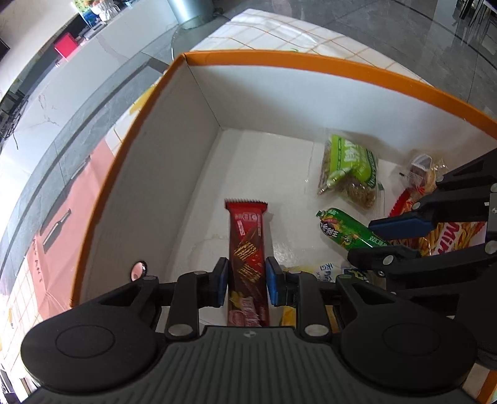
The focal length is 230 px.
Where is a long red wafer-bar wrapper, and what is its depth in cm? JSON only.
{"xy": [247, 305], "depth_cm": 13.2}
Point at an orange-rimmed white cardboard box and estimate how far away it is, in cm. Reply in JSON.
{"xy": [230, 124], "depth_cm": 24.0}
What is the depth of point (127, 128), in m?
0.28
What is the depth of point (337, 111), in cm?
17.8
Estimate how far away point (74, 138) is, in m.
0.97
